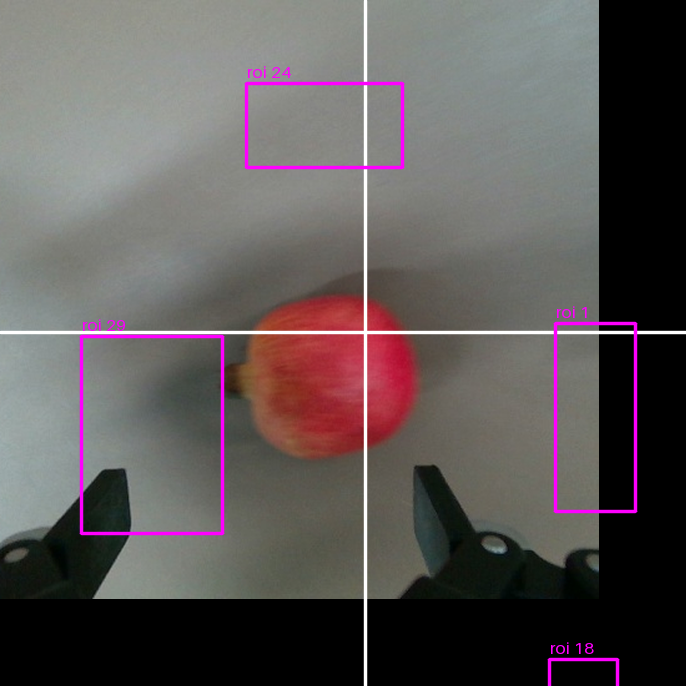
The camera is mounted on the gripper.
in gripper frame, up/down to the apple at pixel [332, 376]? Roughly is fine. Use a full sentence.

In the gripper's frame, the apple at pixel [332, 376]'s up/down displacement from the approach line is 3 cm up.

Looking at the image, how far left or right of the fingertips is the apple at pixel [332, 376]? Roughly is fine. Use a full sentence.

The lateral shift required before the jaws line up with the apple at pixel [332, 376] is 2 cm right.

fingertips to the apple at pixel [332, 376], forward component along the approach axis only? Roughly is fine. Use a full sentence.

The fingertips would draw even with the apple at pixel [332, 376] after a forward move of 3 cm.

